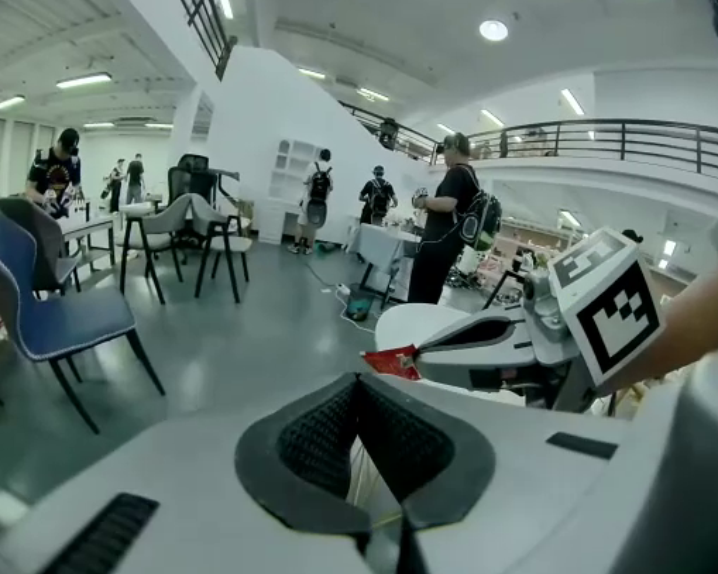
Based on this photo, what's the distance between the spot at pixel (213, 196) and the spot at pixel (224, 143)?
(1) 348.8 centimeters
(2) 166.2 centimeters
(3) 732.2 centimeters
2
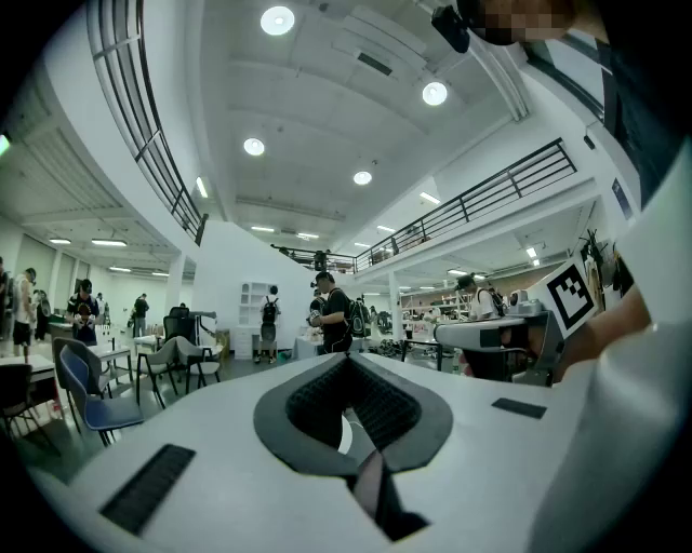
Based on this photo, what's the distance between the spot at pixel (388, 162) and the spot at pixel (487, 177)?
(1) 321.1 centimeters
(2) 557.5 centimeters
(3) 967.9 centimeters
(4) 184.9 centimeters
1
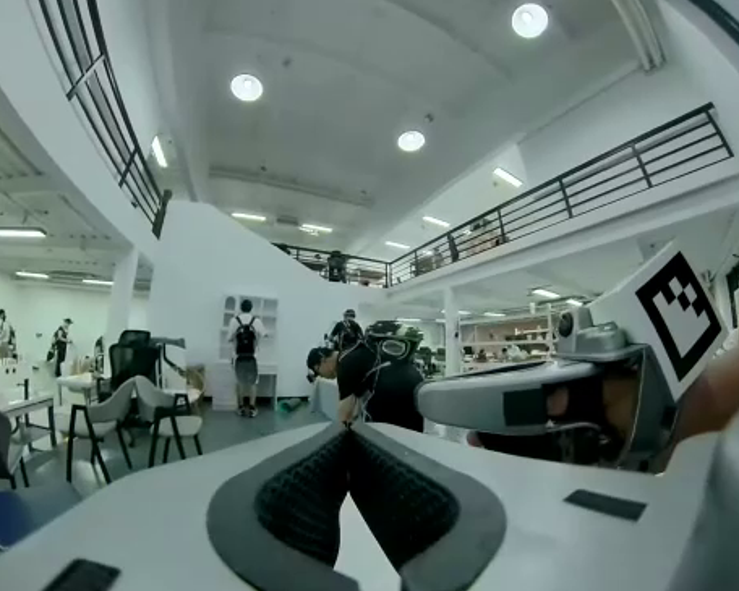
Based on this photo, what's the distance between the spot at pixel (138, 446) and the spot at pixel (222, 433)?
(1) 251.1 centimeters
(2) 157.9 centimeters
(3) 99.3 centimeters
3
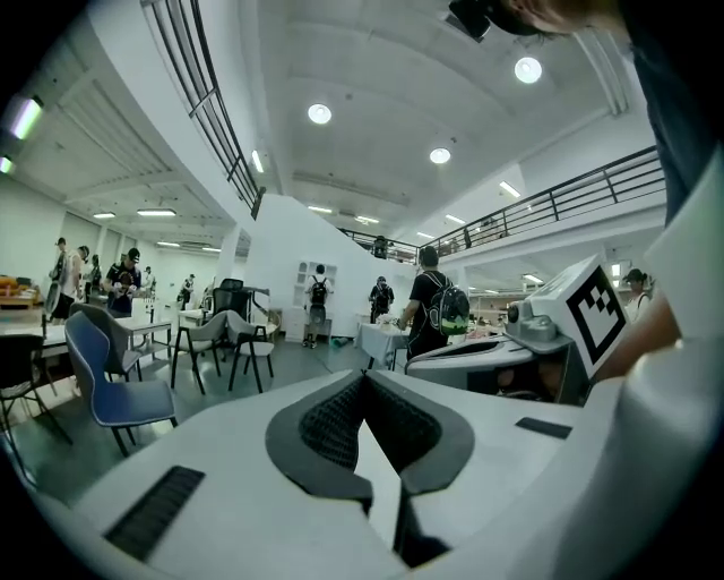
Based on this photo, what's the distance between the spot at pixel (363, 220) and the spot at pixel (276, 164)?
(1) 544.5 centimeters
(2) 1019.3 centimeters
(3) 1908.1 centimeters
1
